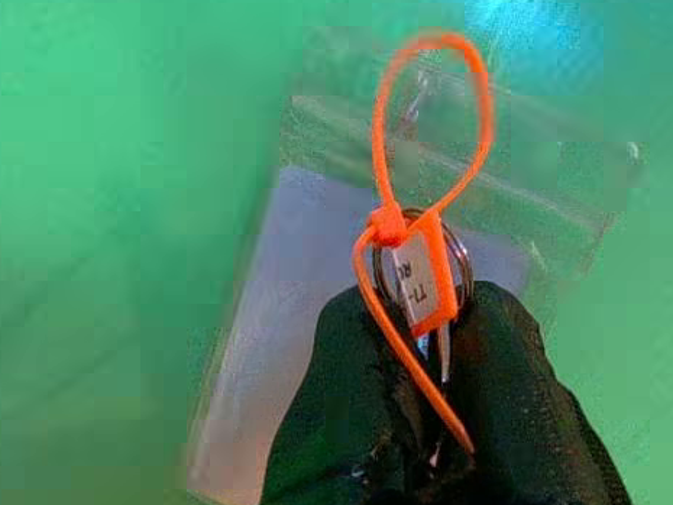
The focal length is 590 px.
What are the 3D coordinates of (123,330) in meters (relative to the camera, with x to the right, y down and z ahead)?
(-0.045, 0.017, 0.128)

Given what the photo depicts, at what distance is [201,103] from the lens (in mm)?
118

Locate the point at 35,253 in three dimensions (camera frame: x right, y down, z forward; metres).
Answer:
(-0.063, 0.000, 0.126)

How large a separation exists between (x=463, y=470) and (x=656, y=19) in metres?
0.10

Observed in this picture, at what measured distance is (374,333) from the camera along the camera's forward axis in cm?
7.7

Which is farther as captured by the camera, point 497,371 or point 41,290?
point 41,290

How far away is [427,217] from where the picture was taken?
0.267ft

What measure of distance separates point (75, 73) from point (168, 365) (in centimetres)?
6.3

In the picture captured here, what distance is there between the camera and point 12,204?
0.409 feet

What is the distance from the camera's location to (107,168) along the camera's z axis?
0.12 m

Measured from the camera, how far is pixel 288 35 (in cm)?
11.5

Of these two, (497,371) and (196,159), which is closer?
(497,371)

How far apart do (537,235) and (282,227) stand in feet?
0.17

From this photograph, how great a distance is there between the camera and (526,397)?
0.07 m

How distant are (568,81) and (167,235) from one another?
8.7cm

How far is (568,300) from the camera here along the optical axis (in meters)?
0.12

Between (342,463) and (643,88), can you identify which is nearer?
(342,463)

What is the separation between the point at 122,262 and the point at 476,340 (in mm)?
81

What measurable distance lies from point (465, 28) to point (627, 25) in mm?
32

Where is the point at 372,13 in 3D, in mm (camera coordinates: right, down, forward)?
(7, -47, 114)

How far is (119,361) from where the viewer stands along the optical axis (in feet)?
0.42
